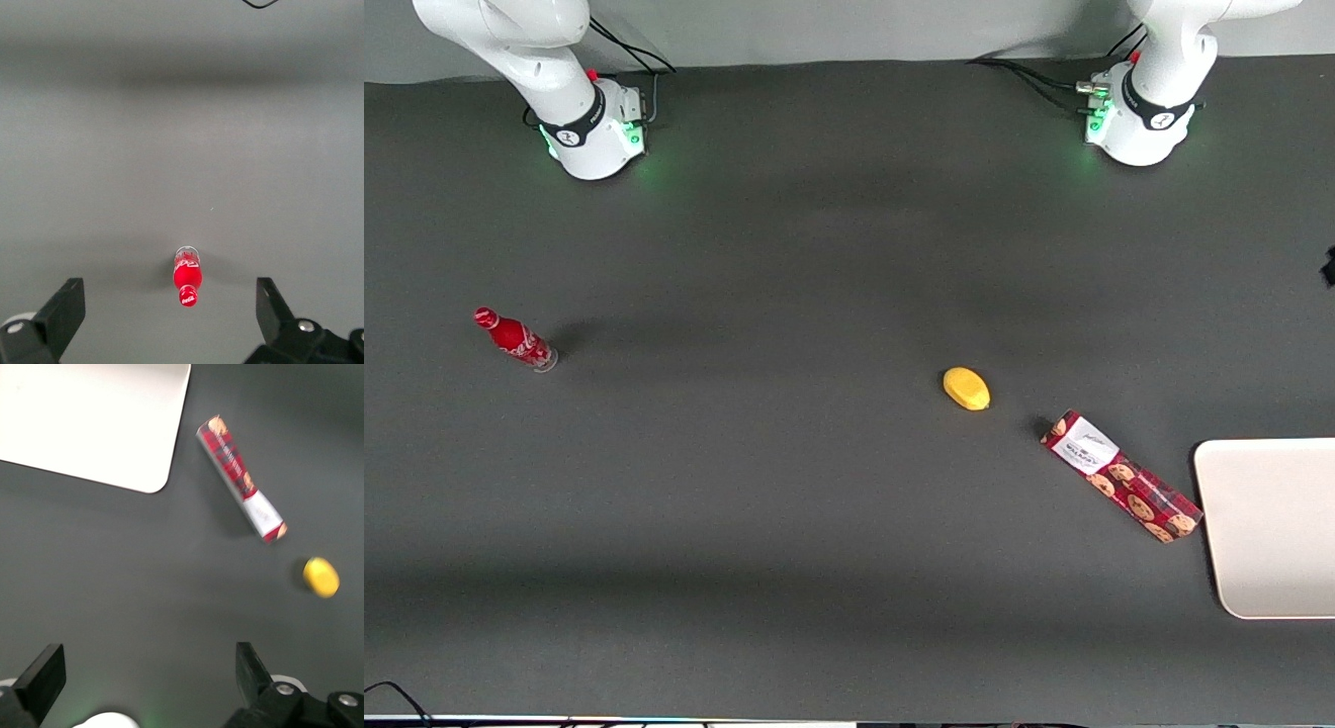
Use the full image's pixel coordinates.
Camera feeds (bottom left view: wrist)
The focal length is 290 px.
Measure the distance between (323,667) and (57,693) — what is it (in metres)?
0.662

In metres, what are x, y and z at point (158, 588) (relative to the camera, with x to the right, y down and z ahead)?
(-0.050, 0.089, 0.605)

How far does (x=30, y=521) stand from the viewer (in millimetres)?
568

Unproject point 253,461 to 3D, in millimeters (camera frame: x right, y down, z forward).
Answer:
(135, -160, 565)

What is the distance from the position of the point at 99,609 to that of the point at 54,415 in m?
0.387

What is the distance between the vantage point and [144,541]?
58.5 centimetres

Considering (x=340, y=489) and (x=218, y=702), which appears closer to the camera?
(x=340, y=489)

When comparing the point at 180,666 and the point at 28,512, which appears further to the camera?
the point at 180,666

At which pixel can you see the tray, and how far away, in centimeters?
[77,421], 53.8 centimeters

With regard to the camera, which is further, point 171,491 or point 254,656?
point 171,491

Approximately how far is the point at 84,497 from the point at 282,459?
387 millimetres

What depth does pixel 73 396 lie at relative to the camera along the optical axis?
0.529m

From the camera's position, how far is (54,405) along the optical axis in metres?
0.531

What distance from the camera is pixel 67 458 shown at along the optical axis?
55.0cm

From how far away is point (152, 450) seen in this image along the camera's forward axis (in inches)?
21.86

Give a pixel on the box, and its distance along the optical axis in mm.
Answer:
(239,478), 507 mm

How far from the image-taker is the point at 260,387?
0.540 m

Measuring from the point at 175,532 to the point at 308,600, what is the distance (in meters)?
0.311

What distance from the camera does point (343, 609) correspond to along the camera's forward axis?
0.626 meters
